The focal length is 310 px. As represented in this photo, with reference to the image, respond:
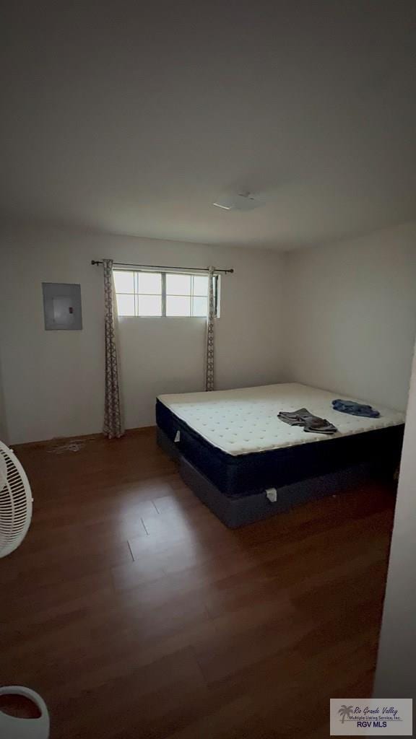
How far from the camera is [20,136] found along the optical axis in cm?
157

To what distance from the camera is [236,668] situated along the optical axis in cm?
132

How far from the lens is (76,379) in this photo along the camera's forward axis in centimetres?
366

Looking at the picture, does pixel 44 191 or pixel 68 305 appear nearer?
pixel 44 191

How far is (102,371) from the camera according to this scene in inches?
148

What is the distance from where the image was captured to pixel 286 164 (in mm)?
1831

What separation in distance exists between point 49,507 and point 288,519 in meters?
1.86

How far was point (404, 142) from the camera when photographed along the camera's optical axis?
1.58 metres

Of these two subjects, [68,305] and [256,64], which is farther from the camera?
[68,305]

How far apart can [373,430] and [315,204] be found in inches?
77.6

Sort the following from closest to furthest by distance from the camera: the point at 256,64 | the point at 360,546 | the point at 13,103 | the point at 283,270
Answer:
the point at 256,64
the point at 13,103
the point at 360,546
the point at 283,270

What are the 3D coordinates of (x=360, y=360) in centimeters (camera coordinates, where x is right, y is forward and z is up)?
(176, 356, 10)

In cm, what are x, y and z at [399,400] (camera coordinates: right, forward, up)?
(197, 318, -32)

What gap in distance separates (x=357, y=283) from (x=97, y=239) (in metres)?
3.02

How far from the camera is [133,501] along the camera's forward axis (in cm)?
251

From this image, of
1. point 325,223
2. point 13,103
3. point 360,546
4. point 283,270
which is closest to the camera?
point 13,103

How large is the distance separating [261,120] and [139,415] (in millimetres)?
3356

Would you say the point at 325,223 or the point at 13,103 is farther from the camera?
the point at 325,223

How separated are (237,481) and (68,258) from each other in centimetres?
298

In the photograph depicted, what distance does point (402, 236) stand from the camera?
119 inches

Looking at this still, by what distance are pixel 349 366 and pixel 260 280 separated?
5.83 feet

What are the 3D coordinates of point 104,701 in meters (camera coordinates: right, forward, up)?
(-0.41, 1.20, -1.30)

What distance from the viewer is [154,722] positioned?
1147mm
